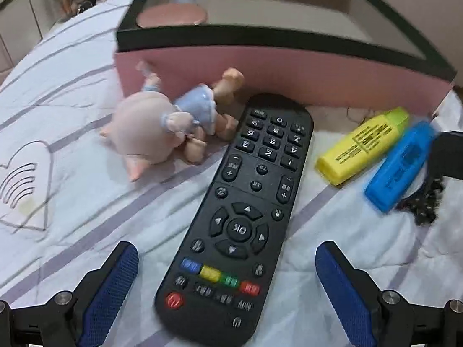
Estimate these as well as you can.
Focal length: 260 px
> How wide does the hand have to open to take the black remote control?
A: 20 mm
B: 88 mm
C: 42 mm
C: 42 mm
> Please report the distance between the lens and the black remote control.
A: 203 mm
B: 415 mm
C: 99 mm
C: 99 mm
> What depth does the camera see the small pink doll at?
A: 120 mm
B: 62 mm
A: 120 mm
